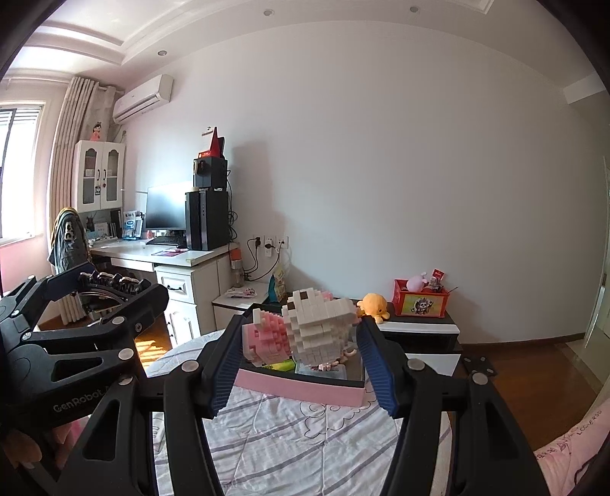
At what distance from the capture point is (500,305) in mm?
1295

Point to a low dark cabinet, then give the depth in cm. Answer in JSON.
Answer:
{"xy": [419, 324], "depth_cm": 116.5}

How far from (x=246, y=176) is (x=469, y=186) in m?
1.540

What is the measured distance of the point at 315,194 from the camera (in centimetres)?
146.2

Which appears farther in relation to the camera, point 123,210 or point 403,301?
point 123,210

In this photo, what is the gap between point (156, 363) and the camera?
15.22 inches

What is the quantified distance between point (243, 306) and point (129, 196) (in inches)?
70.08

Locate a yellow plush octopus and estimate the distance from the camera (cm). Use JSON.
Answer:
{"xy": [376, 305], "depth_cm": 122.5}

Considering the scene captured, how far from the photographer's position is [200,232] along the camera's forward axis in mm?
1332

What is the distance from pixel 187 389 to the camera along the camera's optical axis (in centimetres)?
6.0

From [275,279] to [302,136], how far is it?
0.945m

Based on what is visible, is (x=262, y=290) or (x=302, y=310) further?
(x=262, y=290)

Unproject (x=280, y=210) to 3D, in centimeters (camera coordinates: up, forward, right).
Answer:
(33.9, 153.4, -13.1)

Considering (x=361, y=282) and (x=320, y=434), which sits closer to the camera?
(x=320, y=434)

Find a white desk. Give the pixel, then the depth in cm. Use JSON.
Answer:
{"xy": [167, 255], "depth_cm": 123.0}

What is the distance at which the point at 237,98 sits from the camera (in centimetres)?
142.6

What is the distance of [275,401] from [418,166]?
1484mm

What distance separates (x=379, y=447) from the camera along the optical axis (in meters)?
0.236

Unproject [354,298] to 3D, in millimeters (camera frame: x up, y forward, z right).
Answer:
(-245, 1540, 361)

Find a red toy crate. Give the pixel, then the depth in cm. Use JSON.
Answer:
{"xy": [419, 301], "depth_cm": 123.8}

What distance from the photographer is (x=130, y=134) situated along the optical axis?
1.719m

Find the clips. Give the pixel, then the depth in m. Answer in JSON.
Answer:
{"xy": [112, 283], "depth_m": 0.126}
